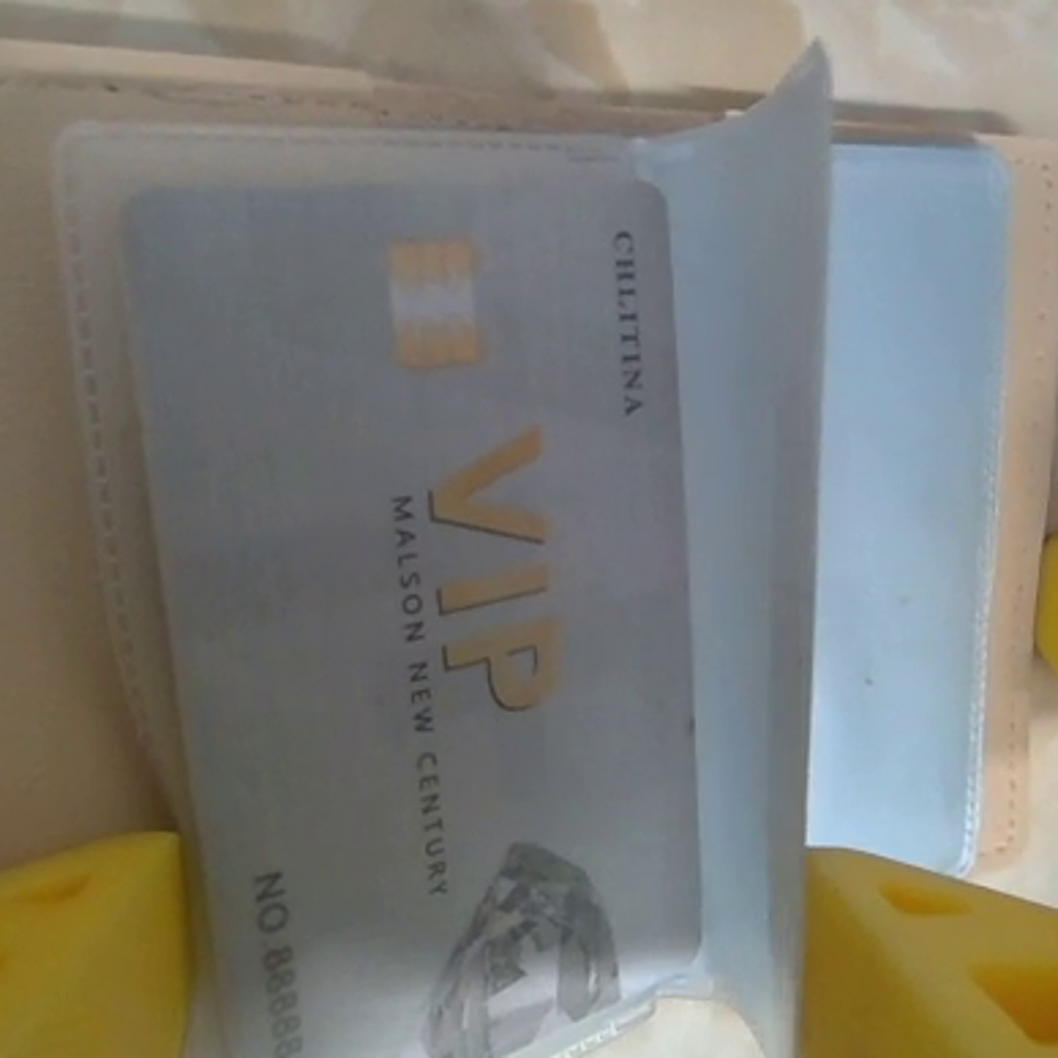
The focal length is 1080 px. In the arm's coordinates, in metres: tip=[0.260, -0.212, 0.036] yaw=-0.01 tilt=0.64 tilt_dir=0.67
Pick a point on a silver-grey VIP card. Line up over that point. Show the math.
Silver-grey VIP card: pixel (421, 661)
Where the gripper would land: (463, 874)
Error right in the image ~ -0.004 m
Error up in the image ~ 0.021 m
Image right, in the arm's axes = (cos(yaw), sin(yaw)) = (cos(-0.01), sin(-0.01)) = (1.000, -0.010)
Image up, in the arm's axes = (-sin(yaw), cos(yaw)) = (0.010, 1.000)
Move = error right * image right + error up * image up = -0.004 * (1.000, -0.010) + 0.021 * (0.010, 1.000) = (-0.004, 0.021) m
Goal = tip + move = (0.260, -0.212) + (-0.004, 0.021) = (0.256, -0.191) m
Distance to move = sqrt((-0.004)**2 + 0.021**2) = 0.021 m
Lined up before moving (within 0.02 m)? 0.021 >= 0.02, so no
